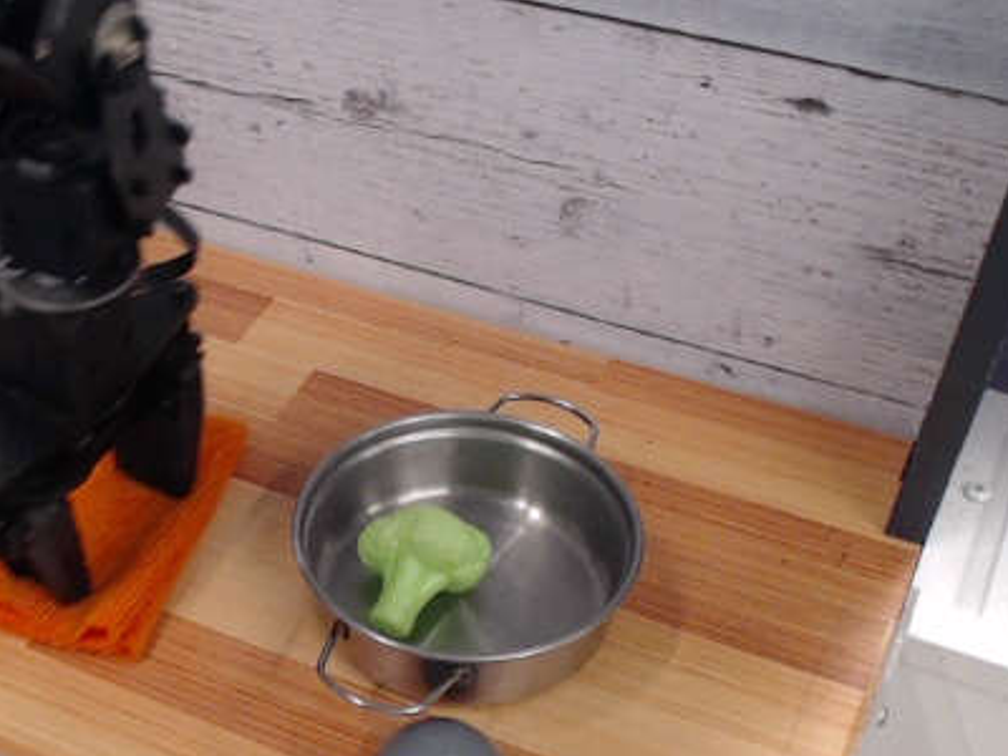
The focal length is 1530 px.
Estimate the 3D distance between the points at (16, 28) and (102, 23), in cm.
3.0
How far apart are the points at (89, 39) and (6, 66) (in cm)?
2.6
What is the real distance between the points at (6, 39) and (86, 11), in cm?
3.0
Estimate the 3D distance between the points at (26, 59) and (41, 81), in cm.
1.2
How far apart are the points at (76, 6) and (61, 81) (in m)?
0.016
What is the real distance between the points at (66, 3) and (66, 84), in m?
0.018
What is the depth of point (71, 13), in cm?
32.6
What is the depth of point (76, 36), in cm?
33.1
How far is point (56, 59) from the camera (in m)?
0.325
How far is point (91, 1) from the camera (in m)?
0.334
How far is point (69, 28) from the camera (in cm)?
32.7
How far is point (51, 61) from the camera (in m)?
0.323
